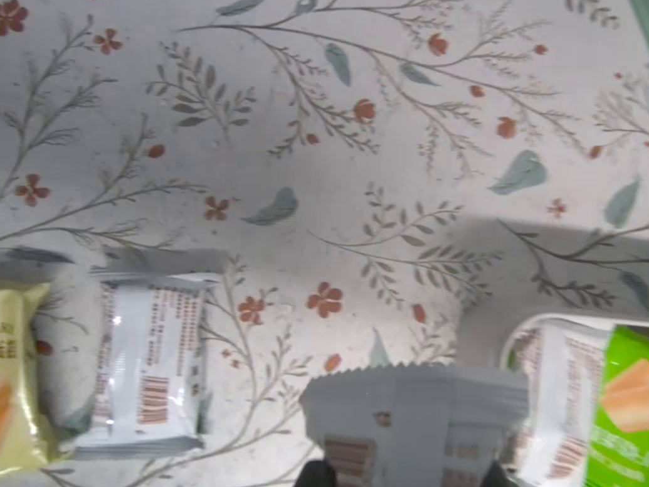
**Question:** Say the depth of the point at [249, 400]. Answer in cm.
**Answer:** It's 21.4 cm away.

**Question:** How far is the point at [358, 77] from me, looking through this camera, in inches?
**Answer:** 8.7 in.

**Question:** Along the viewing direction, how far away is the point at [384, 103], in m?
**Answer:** Estimated at 0.220 m.

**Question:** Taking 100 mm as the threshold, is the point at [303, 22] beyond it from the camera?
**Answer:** yes

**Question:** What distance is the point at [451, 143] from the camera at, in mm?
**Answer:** It's about 217 mm away.

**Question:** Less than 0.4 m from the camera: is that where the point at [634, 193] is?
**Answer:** yes

